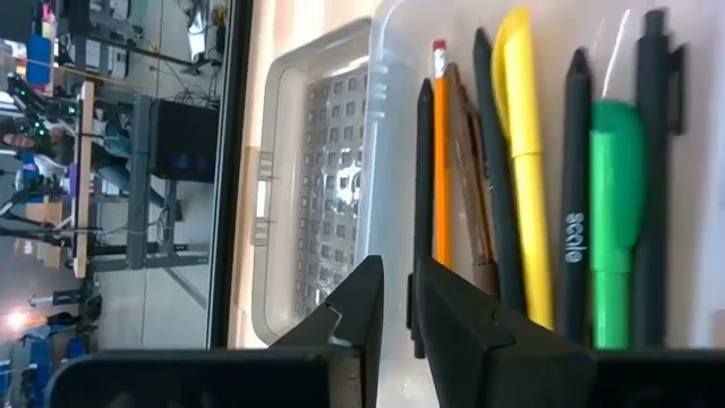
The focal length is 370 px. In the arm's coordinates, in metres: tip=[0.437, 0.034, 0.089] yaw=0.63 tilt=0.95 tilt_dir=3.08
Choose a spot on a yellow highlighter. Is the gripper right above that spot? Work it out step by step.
Yellow highlighter: pixel (520, 147)
Going straight down, the gripper lands at: (506, 272)
Offset right in the image ≈ 0.014 m
Offset up in the image ≈ 0.050 m
Image right, in the arm's axes = (cos(yaw), sin(yaw)) = (cos(0.63), sin(0.63)) = (0.808, 0.589)
Image up, in the arm's axes = (-sin(yaw), cos(yaw)) = (-0.589, 0.808)
Move = offset right · image right + offset up · image up = 0.014 · (0.808, 0.589) + 0.050 · (-0.589, 0.808) = (-0.018, 0.049) m
Goal = tip + move = (0.437, 0.034) + (-0.018, 0.049) = (0.419, 0.083) m
Distance to move = √((-0.018)² + 0.049²) = 0.052 m
Lined up (within 0.02 m)? 0.052 ≥ 0.02, so no
